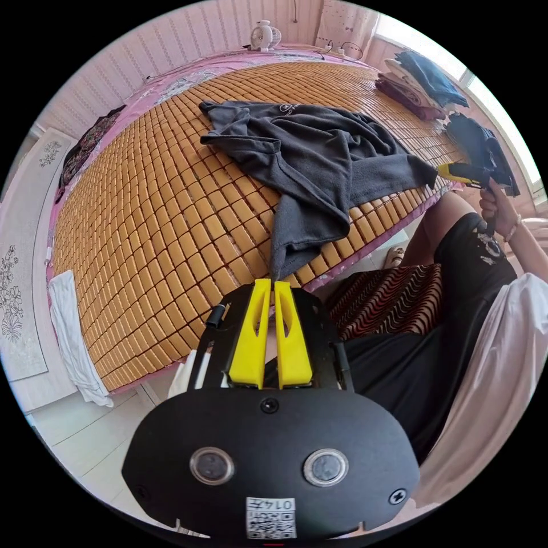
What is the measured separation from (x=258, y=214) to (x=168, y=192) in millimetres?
207

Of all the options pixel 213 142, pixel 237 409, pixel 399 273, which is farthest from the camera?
pixel 399 273

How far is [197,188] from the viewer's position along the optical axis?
0.855 feet

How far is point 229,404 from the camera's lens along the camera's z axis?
0.148ft

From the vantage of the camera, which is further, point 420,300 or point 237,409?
point 420,300

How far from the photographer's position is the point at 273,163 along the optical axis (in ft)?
0.81

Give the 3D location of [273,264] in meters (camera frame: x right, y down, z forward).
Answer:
(-0.004, -0.021, 0.226)

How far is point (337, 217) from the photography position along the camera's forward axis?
0.24m

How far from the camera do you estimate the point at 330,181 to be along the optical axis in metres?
0.25

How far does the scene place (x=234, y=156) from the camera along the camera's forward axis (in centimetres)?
24.7

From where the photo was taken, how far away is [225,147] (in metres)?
0.24

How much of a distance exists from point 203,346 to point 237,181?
29.0cm

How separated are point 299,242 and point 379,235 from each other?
0.528ft

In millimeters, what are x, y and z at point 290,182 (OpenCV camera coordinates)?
(26, -169, 252)

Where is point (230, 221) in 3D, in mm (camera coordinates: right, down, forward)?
(-77, -98, 255)

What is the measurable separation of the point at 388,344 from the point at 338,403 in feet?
0.79

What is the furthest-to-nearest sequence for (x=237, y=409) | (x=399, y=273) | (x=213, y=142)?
1. (x=399, y=273)
2. (x=213, y=142)
3. (x=237, y=409)

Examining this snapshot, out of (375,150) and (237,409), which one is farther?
(375,150)

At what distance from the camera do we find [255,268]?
0.25 meters

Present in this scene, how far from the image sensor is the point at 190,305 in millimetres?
245

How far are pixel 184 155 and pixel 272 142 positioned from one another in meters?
0.21

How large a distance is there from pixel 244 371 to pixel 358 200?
316 mm

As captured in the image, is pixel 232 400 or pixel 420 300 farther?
pixel 420 300
